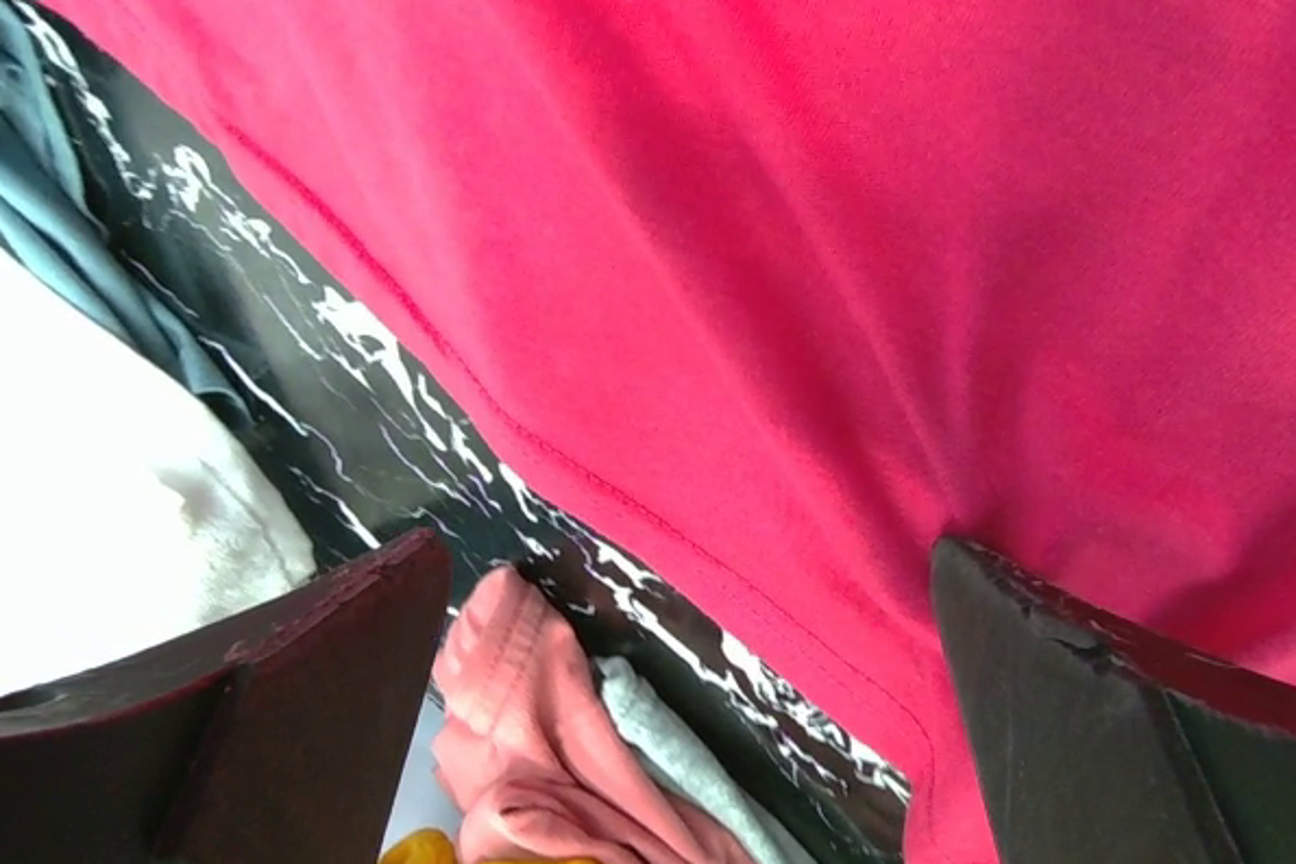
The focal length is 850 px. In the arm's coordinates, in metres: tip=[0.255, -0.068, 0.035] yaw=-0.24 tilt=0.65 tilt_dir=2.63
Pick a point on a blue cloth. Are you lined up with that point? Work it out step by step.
Blue cloth: at (51, 233)
Spot straight below the gripper: (765, 473)
Offset right in the image ≈ -0.307 m
Offset up in the image ≈ -0.038 m (measured in the arm's xy plane; from this camera angle, the point appears above the landing spot)
Image right, in the arm's axes = (cos(yaw), sin(yaw)) = (cos(-0.24), sin(-0.24)) = (0.971, -0.238)
Image up, in the arm's axes = (-sin(yaw), cos(yaw)) = (0.238, 0.971)
Move = offset right × image right + offset up × image up = -0.307 × (0.971, -0.238) + (-0.038) × (0.238, 0.971) = (-0.307, 0.036) m
New position = tip + move = (0.255, -0.068) + (-0.307, 0.036) = (-0.052, -0.032) m
Distance to move = √((-0.307)² + 0.036²) = 0.309 m
Lined up (within 0.02 m)? 0.309 ≥ 0.02, so no
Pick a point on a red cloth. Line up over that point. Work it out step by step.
Red cloth: at (824, 240)
Spot straight below the gripper: (765, 473)
Offset right in the image ≈ 0.005 m
Offset up in the image ≈ 0.051 m
Image right, in the arm's axes = (cos(yaw), sin(yaw)) = (cos(-0.24), sin(-0.24)) = (0.971, -0.238)
Image up, in the arm's axes = (-sin(yaw), cos(yaw)) = (0.238, 0.971)
Move = offset right × image right + offset up × image up = 0.005 × (0.971, -0.238) + 0.051 × (0.238, 0.971) = (0.017, 0.048) m
New position = tip + move = (0.255, -0.068) + (0.017, 0.048) = (0.272, -0.020) m
Distance to move = √(0.017² + 0.048²) = 0.051 m
Already lined up (within 0.02 m)? 0.051 ≥ 0.02, so no
